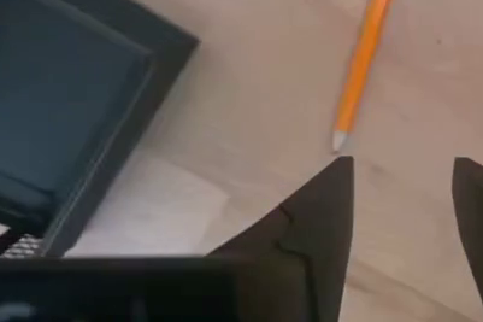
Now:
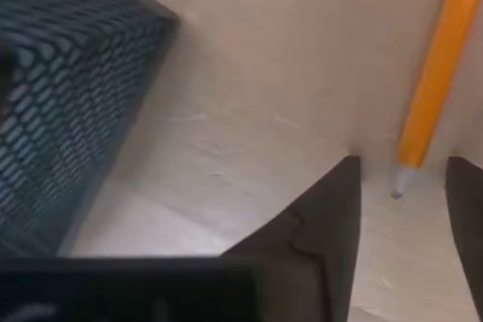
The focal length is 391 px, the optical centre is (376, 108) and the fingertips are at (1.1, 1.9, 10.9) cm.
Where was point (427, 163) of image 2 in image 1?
[355, 131]
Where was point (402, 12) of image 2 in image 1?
[337, 38]
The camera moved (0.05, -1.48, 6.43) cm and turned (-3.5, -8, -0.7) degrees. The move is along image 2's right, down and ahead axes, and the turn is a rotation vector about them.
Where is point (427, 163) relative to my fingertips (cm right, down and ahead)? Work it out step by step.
Match in image 1: (355, 131)
Lens distortion: small
With the camera's turn undone = (355, 131) rotated by (3.5, 8, 0.7) degrees = (410, 107)
Disparity in y = 107 - 163 = -56 px
Pixels from centre = 107 - 108 = -1 px
Depth = (focal length · move down - pixels from centre · move ahead) / disparity = (391 · (-1.48) - (-1) · 6.43) / (-56) = (-578.68 - (-6.43)) / (-56) = -572.25 / (-56) = 10.2 cm
Right of the camera = (x - centre x) · depth / focal length = (427 - 376) · 10.2 / 391 = 1.3 cm
Down from the camera = (y - centre y) · depth / focal length = (163 - 108) · 10.2 / 391 = 1.4 cm
From the fingertips = (right, down, depth) - fingertips = (1.3, 1.4, 10.2) - (1.1, 1.9, 10.9) = (0.2, -0.5, -0.7) cm
Between the fingers? yes
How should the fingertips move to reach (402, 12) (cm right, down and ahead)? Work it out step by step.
Match in image 1: (337, 38)
Lens distortion: small
With the camera's turn undone = (337, 38) rotated by (3.5, 8, 0.7) degrees = (393, 13)
Disparity in x = 393 - 402 = -9 px, too small to triangulate
Depth by eye ≈ 9.3 cm
Right of the camera = (x - centre x) · depth / focal length = (402 - 376) · 9.3 / 391 = 0.6 cm
Down from the camera = (y - centre y) · depth / focal length = (12 - 108) · 9.3 / 391 = -2.3 cm
From the fingertips = (right, down, depth) - fingertips = (0.6, -2.3, 9.3) - (1.1, 1.9, 10.9) = (-0.5, -4.2, -1.6) cm
Between the fingers? no
